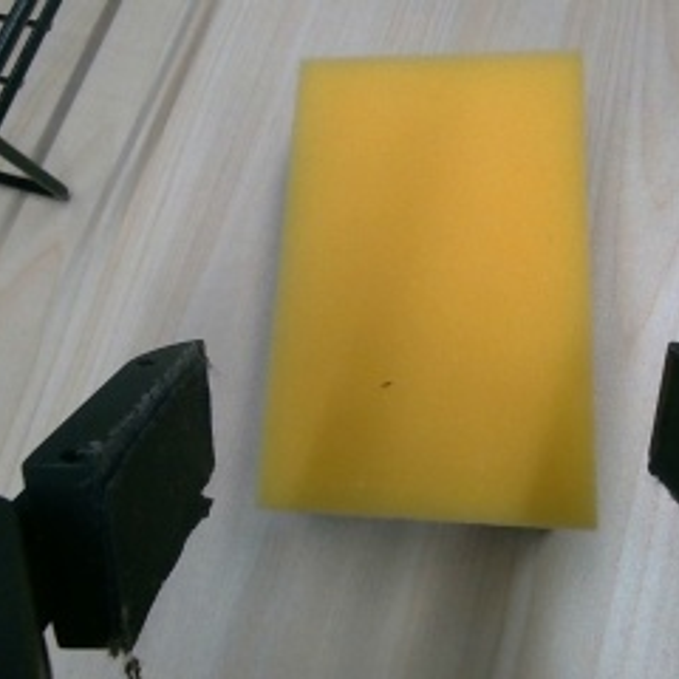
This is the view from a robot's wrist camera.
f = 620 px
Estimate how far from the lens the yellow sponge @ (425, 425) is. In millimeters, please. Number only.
127

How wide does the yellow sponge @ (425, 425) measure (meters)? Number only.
0.067

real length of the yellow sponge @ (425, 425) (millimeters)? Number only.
107

